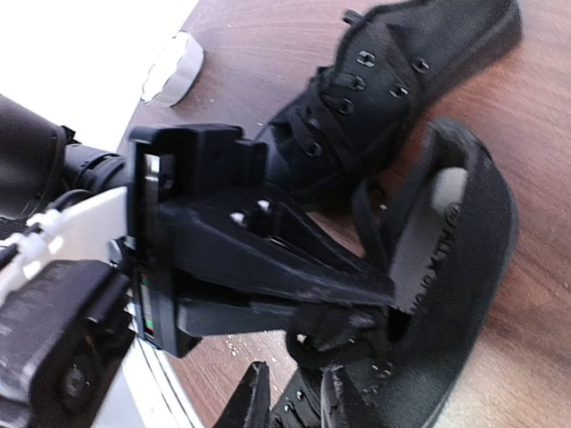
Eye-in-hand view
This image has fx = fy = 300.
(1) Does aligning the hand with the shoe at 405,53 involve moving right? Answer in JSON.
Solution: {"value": true}
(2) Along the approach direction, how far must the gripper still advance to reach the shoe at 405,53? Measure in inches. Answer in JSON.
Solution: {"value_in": 4.0}
